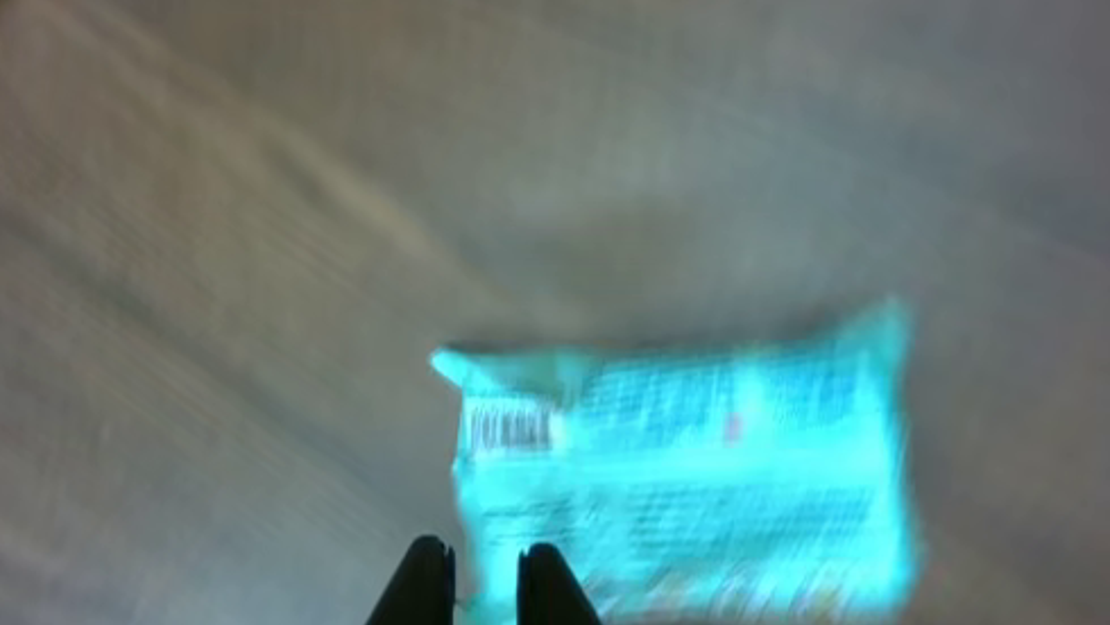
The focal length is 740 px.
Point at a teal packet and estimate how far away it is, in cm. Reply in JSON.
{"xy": [701, 467], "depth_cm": 20.5}
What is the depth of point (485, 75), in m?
0.222
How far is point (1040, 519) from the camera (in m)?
0.200
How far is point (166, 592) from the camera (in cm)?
24.0
